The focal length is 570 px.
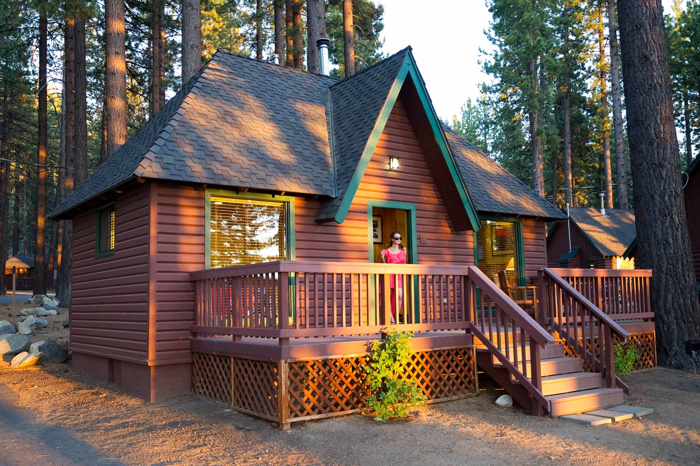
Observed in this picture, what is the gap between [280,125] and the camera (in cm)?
1115

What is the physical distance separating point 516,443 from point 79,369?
9.30m

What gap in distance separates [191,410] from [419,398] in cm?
322

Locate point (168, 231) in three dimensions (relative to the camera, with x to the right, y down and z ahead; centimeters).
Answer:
(-283, -2, 880)

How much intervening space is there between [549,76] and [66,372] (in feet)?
102

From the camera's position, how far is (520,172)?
4407cm

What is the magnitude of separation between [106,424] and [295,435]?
277 centimetres

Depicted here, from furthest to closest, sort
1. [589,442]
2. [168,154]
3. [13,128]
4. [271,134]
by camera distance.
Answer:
[13,128]
[271,134]
[168,154]
[589,442]

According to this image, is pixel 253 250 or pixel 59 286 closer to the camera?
pixel 253 250

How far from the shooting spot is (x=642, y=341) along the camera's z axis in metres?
11.0

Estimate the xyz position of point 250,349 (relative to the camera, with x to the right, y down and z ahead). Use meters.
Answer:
(-1.32, 1.54, 7.46)

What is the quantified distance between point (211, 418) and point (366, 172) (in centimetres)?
537

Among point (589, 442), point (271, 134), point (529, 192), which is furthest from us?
point (529, 192)

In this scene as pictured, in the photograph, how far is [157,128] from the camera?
10490 millimetres

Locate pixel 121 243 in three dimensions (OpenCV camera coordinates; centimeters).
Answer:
(-393, 17, 968)

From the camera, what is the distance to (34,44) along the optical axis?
2474 centimetres

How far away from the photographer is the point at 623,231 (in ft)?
115

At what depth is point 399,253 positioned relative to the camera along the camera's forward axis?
9950 millimetres

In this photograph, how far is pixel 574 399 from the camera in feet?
24.7

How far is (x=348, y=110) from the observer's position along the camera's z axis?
39.0 feet

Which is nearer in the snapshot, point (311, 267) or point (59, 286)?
point (311, 267)

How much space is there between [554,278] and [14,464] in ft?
25.4

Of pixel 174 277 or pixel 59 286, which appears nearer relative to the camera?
pixel 174 277
